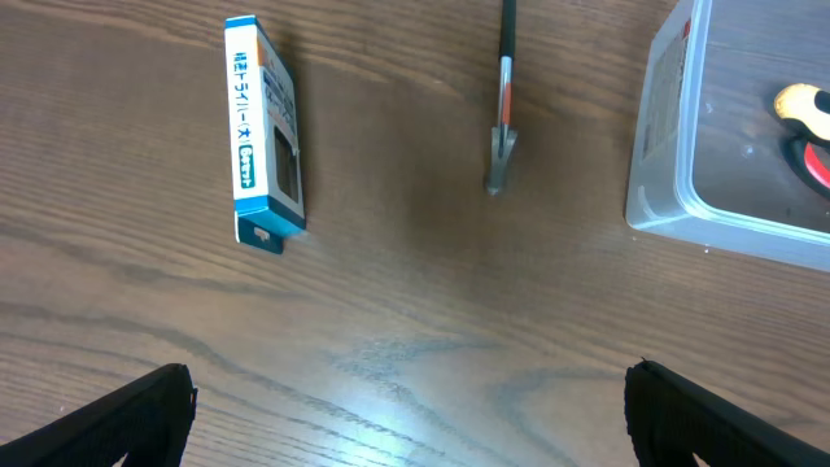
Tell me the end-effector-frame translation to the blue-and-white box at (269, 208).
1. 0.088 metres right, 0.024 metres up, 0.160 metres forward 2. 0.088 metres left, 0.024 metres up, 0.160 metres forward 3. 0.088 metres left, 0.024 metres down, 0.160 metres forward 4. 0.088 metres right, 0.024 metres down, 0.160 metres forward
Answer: 3. 0.088 metres left, 0.024 metres down, 0.160 metres forward
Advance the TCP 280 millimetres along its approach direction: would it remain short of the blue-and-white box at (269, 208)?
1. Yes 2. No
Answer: 2. No
